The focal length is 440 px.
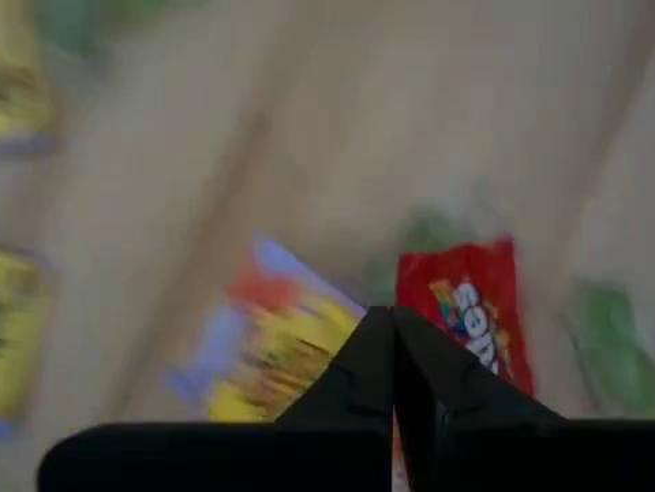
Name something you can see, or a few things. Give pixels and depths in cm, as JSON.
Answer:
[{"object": "pale green packet", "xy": [613, 347], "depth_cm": 16.7}, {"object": "red packet", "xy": [466, 317], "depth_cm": 15.4}, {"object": "yellow packet", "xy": [268, 358], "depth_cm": 16.9}]

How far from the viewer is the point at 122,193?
0.19 meters

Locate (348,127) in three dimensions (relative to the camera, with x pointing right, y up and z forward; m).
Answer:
(0.009, 0.048, 0.182)

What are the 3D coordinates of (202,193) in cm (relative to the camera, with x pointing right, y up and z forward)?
(-5.2, 2.2, 18.8)

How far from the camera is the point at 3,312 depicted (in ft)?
0.63

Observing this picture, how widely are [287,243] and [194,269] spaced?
41 millimetres

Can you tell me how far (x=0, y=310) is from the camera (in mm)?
191

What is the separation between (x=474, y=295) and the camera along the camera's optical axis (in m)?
0.16

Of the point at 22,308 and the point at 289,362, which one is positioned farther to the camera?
the point at 22,308

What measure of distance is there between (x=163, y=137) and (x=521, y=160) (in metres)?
0.15

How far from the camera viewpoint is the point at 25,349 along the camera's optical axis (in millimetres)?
191

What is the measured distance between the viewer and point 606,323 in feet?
0.55

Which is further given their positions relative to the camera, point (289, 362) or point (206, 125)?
point (206, 125)

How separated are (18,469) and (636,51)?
12.23 inches

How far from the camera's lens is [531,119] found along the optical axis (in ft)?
0.57

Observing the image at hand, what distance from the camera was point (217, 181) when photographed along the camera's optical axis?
187 mm

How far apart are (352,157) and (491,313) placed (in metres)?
0.08
